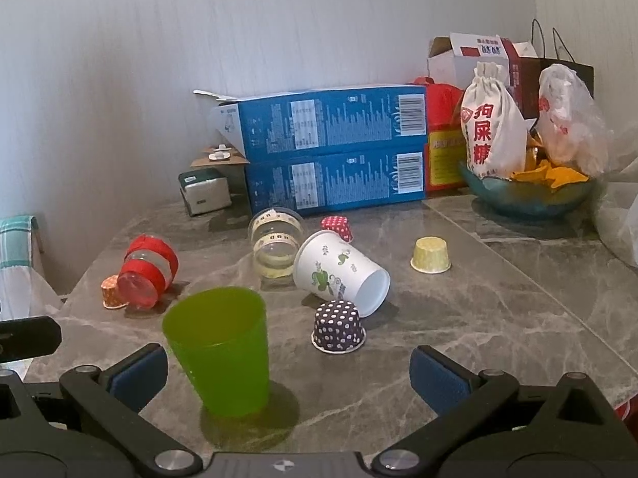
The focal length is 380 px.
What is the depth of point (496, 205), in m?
0.523
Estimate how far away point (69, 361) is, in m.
0.352
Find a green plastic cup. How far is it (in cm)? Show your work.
Position in the image: (212, 323)
Opposite edges: (175, 355), (267, 349)
Size in pixels = sqrt((267 - 175)^2 + (355 - 349)^2) = 92 px
Real size ≈ 6.3 cm
Depth = focal length * real size / size in pixels = 380 * 6.3 / 92 = 26.0 cm
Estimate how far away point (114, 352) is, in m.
0.363
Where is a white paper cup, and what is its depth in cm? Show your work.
Position in the image: (329, 268)
Opposite edges: (298, 251), (387, 292)
Size in pixels = sqrt((387 - 298)^2 + (292 - 251)^2) = 98 px
Real size ≈ 9.8 cm
Depth = focal length * real size / size in pixels = 380 * 9.8 / 98 = 38.0 cm
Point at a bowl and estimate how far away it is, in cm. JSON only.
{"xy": [512, 198], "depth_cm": 47.8}
